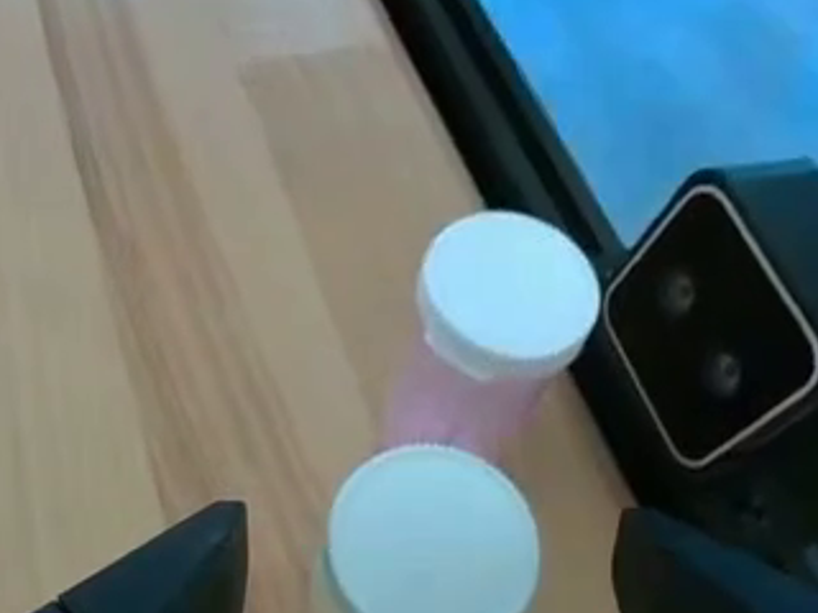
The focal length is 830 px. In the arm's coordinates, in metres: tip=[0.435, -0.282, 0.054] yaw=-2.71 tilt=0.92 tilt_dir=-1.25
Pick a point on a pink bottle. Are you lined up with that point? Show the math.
Pink bottle: at (509, 295)
Where the gripper would land if lowered straight down: (437, 546)
Error right in the picture ~ 0.011 m
Error up in the picture ~ 0.035 m
Picture right, in the arm's axes = (cos(yaw), sin(yaw)) = (cos(-2.71), sin(-2.71)) = (-0.908, -0.418)
Picture up, in the arm's axes = (-sin(yaw), cos(yaw)) = (0.418, -0.908)
Move = error right * picture right + error up * picture up = 0.011 * (-0.908, -0.418) + 0.035 * (0.418, -0.908) = (0.005, -0.036) m
Target = tip + move = (0.435, -0.282) + (0.005, -0.036) = (0.440, -0.318) m
Length of the move = sqrt(0.005**2 + (-0.036)**2) = 0.036 m
Lined up (within 0.02 m)? 0.036 >= 0.02, so no
